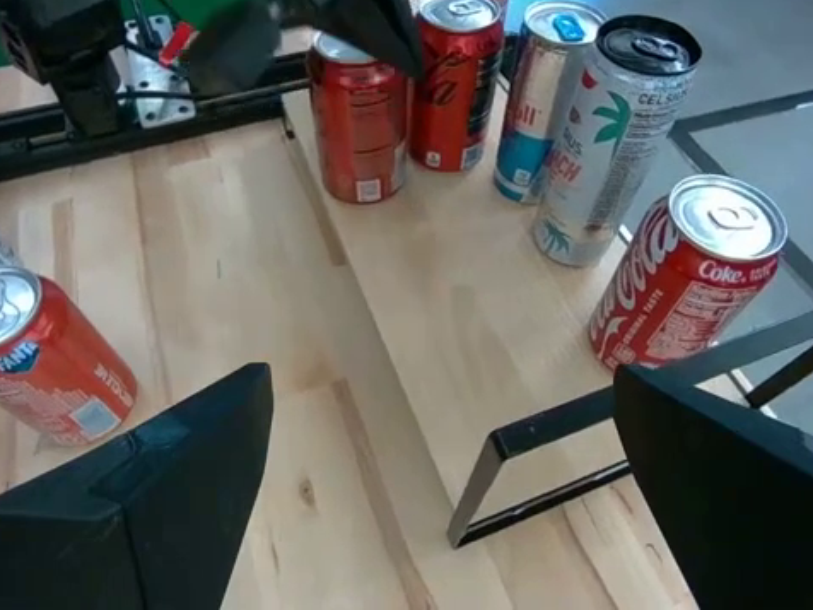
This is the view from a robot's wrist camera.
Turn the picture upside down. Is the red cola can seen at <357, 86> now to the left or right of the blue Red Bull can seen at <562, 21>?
right
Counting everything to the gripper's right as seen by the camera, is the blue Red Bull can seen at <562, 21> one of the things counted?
yes
